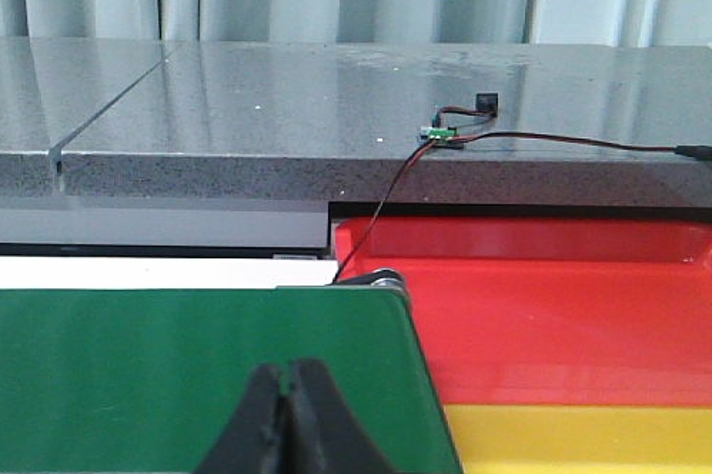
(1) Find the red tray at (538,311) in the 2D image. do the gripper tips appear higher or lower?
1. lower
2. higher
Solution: 1. lower
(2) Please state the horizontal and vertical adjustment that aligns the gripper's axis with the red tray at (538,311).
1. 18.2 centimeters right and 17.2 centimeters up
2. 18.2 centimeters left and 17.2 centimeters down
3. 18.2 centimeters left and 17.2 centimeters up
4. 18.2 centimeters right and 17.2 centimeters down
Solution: 4. 18.2 centimeters right and 17.2 centimeters down
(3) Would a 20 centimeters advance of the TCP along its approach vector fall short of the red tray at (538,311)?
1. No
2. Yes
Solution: 2. Yes
